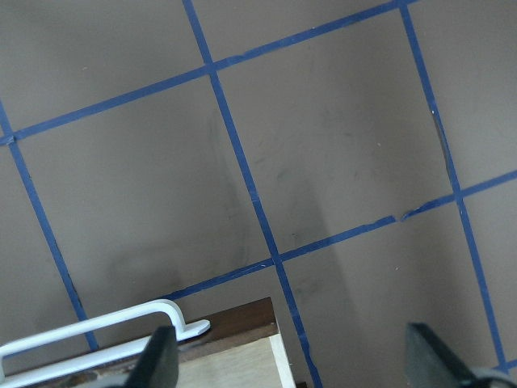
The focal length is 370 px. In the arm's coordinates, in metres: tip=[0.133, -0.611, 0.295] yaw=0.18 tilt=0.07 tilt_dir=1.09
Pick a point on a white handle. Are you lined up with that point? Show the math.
White handle: at (166, 306)
Going straight down, the gripper lands at: (260, 233)
Error right in the picture ≈ -0.084 m
Error up in the picture ≈ -0.038 m
Picture right, in the arm's axes = (cos(yaw), sin(yaw)) = (cos(0.18), sin(0.18)) = (0.984, 0.179)
Picture up, in the arm's axes = (-sin(yaw), cos(yaw)) = (-0.179, 0.984)
Move = error right × picture right + error up × picture up = -0.084 × (0.984, 0.179) + (-0.038) × (-0.179, 0.984) = (-0.076, -0.052) m
New position = tip + move = (0.133, -0.611) + (-0.076, -0.052) = (0.057, -0.663) m
Length of the move = √((-0.076)² + (-0.052)²) = 0.092 m
Lined up (within 0.02 m)? 0.092 ≥ 0.02, so no
